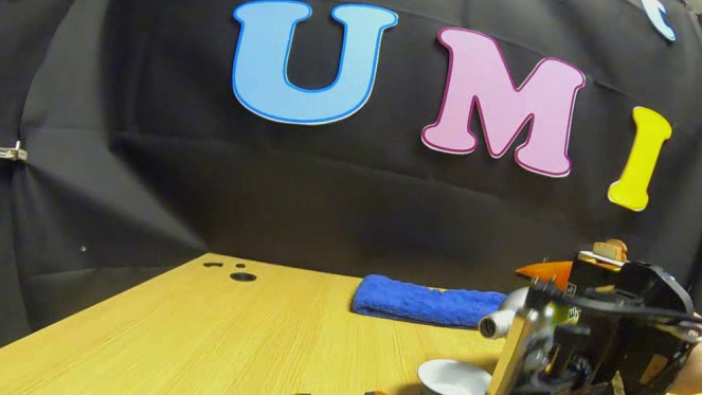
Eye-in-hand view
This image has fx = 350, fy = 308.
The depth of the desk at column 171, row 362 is 27.4cm.
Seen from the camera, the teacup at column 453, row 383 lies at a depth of 28.2cm.
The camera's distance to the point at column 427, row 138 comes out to 66.5cm.
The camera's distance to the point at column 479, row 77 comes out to 64.0cm.
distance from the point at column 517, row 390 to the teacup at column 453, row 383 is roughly 12.5cm
